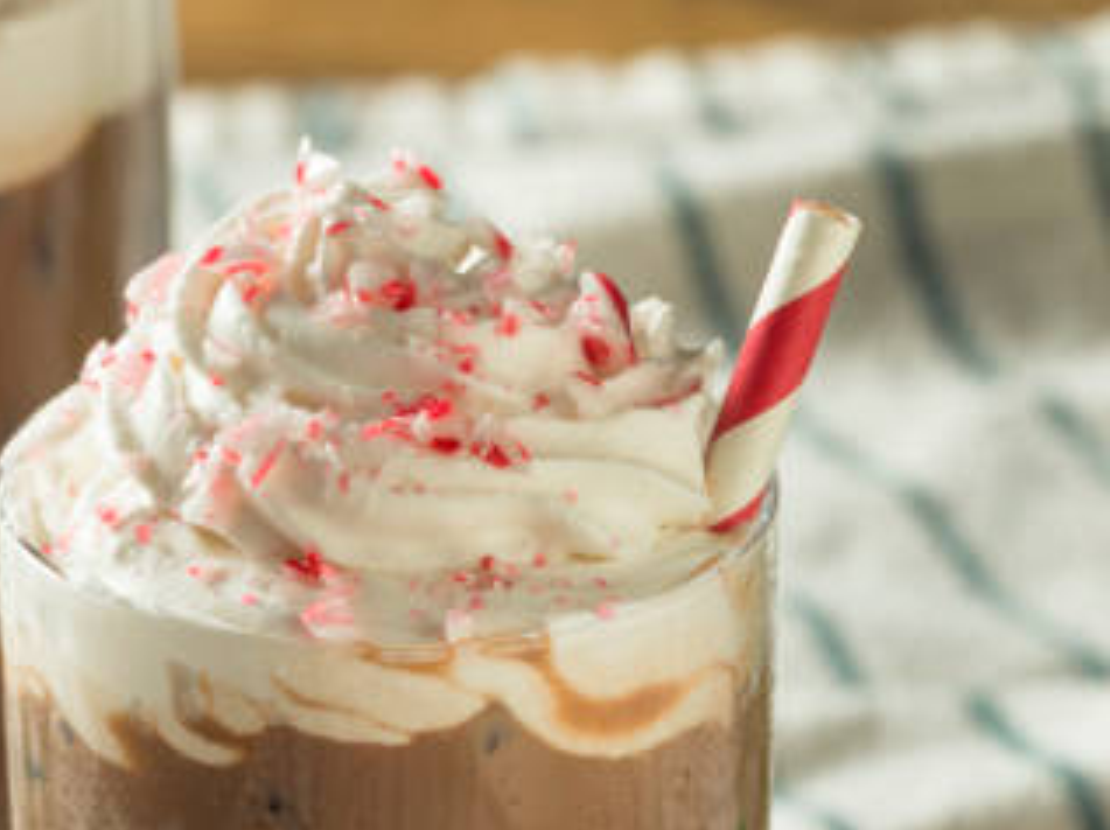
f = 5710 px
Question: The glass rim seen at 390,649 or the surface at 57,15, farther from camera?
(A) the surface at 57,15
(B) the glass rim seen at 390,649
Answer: A

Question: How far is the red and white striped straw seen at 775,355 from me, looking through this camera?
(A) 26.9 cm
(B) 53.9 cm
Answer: B

